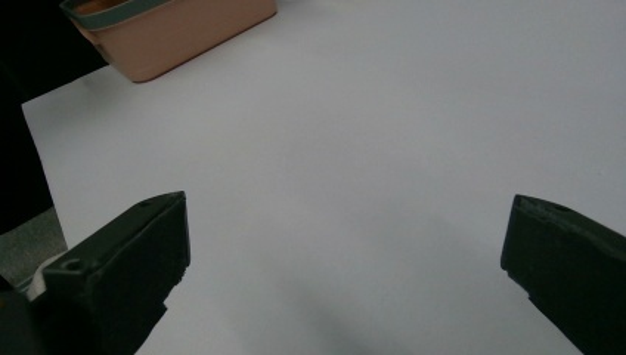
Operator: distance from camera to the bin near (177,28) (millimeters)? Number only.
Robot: 409
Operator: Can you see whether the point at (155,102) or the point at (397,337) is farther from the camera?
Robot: point at (155,102)
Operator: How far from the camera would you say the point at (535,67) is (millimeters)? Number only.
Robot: 258
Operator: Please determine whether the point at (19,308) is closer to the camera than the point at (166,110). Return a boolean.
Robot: True
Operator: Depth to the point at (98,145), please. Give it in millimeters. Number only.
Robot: 334
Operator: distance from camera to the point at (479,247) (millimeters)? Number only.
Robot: 164
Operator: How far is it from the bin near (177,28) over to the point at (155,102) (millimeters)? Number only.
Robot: 109
